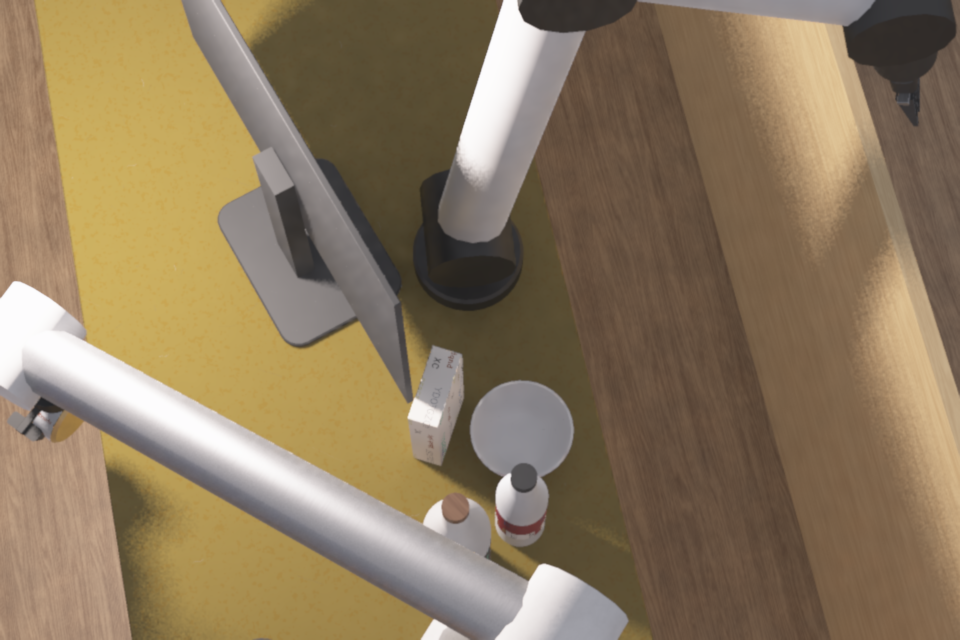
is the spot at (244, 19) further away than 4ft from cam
yep
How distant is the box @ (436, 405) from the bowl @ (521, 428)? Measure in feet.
It's about 0.7ft.
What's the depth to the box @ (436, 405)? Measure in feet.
Around 6.8ft.
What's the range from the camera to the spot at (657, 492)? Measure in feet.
That's 9.4ft.
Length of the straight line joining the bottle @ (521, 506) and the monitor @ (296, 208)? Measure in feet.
Estimated: 1.4ft.
